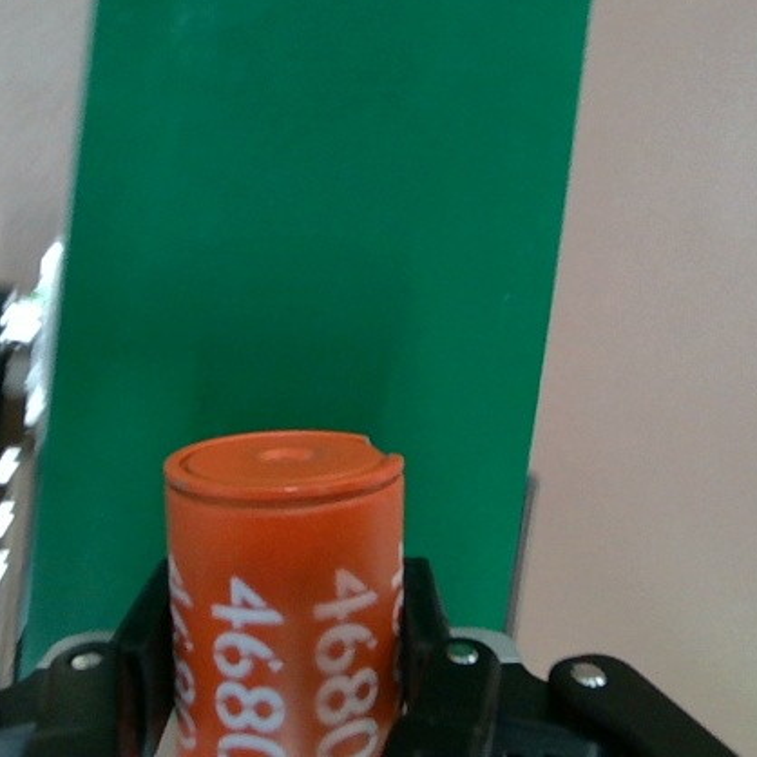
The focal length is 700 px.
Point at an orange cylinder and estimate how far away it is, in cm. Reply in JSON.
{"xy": [283, 517], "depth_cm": 11.2}
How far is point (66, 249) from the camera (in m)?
0.183
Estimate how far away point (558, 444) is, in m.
0.321
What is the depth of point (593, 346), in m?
0.324
